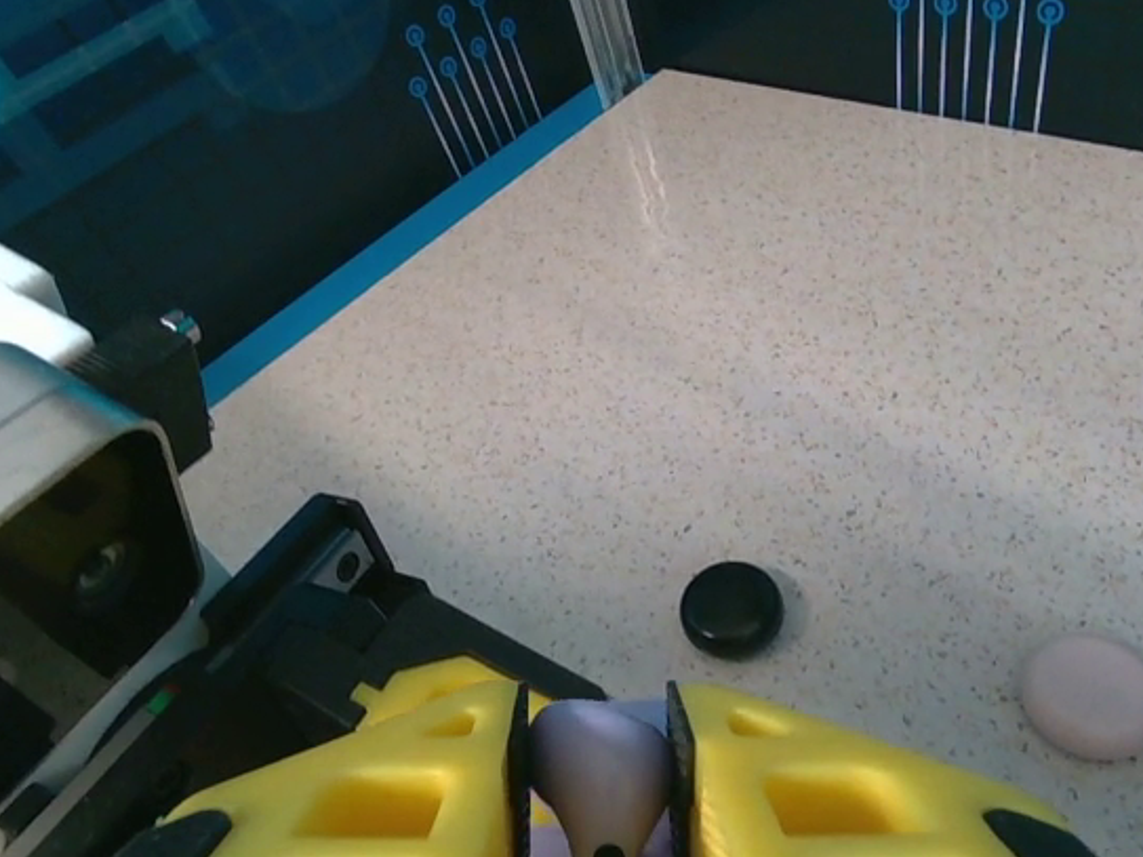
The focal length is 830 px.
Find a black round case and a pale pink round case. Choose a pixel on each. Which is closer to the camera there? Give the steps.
Black round case: pixel (733, 607), depth ≈ 38.6 cm
Pale pink round case: pixel (1093, 698), depth ≈ 31.7 cm
Compare the depths: 31.7 < 38.6
Closer: pale pink round case
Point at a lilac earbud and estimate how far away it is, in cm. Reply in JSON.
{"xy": [596, 790], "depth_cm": 8.4}
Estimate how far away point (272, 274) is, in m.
0.730
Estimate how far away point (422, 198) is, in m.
0.797
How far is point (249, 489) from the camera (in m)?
0.575
